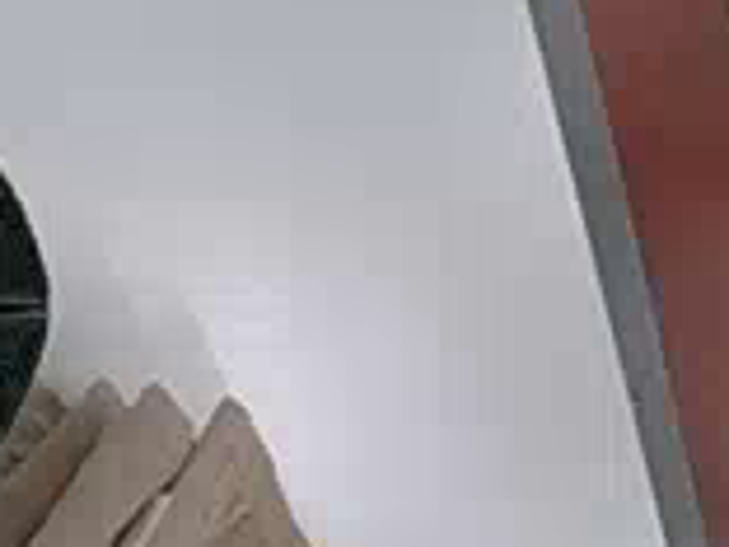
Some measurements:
Looking through the camera, the spot at (161, 236) is about 1.1 ft away.
Looking through the camera, the spot at (637, 86) is about 8.1 ft away.
Looking through the camera, the spot at (614, 39) is about 7.8 ft away.
Looking through the camera, the spot at (324, 535) is about 1.3 ft away.
Looking through the camera, the spot at (109, 395) is about 1.0 ft away.
Looking through the camera, the spot at (689, 460) is about 8.8 ft away.
